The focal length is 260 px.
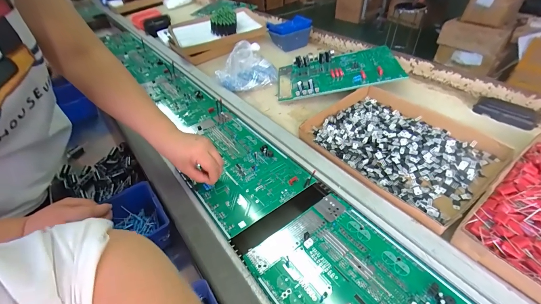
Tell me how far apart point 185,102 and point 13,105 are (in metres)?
0.394

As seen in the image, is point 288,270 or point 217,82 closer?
point 288,270

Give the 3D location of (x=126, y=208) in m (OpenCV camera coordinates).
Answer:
(-0.259, 0.102, 0.463)

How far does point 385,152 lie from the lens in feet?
1.570

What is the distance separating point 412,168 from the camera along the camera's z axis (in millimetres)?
455

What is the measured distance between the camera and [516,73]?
2.012 meters

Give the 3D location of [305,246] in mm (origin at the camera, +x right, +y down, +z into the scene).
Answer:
(51, 136, 368)

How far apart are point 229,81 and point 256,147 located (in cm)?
29.5

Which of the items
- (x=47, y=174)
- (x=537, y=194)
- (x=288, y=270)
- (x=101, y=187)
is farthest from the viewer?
(x=101, y=187)

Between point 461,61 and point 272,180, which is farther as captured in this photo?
point 461,61

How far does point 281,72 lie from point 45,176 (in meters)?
0.616

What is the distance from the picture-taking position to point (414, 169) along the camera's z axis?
17.86 inches

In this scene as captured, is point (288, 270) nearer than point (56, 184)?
Yes

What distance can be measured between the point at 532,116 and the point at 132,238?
0.731 m

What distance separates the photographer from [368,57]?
0.706 meters

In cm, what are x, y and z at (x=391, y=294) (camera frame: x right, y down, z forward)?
(14.9, 17.5, 31.6)

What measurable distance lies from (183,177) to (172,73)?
59.5 cm

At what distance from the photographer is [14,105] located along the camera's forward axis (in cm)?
35.9

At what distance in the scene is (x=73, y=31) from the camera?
41.2cm

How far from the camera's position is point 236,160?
51.8cm

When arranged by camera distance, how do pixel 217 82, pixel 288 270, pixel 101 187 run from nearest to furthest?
1. pixel 288 270
2. pixel 101 187
3. pixel 217 82

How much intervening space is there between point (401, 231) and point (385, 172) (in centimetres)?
11.2

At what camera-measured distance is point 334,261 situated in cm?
35.1
